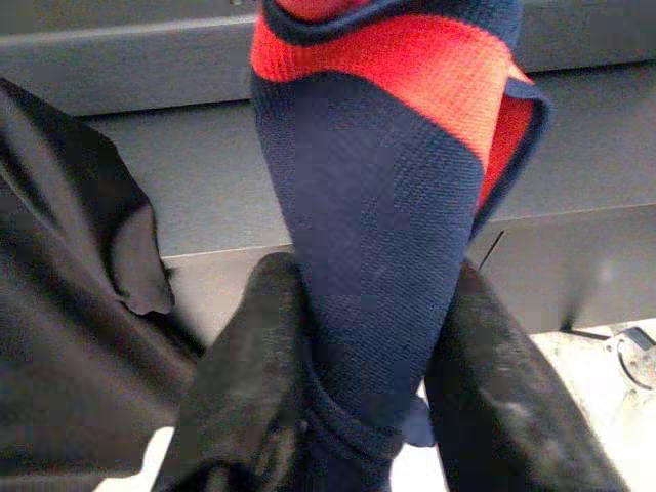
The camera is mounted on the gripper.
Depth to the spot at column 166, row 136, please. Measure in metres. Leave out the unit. 0.367
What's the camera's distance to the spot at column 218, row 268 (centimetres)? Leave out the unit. 32.6
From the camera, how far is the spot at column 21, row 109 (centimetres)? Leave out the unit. 22.5
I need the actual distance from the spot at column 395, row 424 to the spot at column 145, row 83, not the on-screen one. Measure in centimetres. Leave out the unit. 35.3
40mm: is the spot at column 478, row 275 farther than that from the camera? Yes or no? yes
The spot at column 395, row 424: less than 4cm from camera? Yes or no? no
